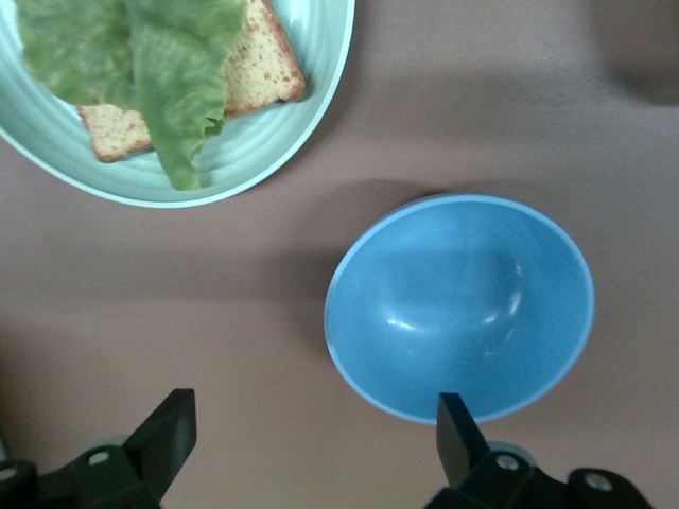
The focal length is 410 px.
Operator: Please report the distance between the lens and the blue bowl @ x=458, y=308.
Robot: 26.3 cm
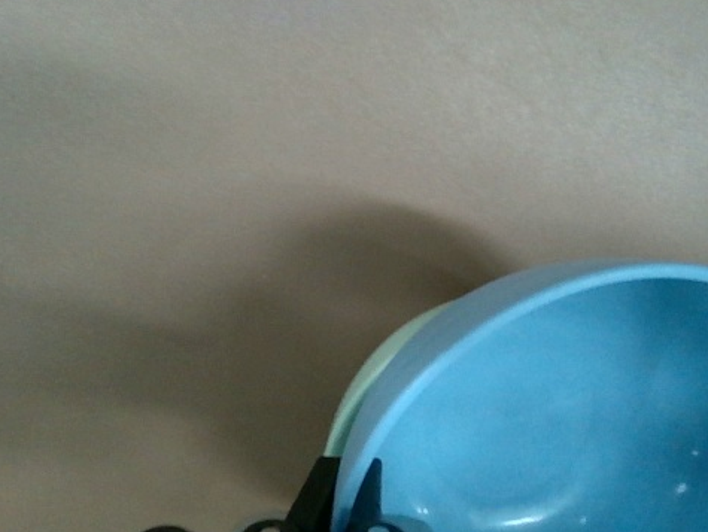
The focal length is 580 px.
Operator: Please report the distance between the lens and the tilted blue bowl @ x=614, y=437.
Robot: 18.8 cm
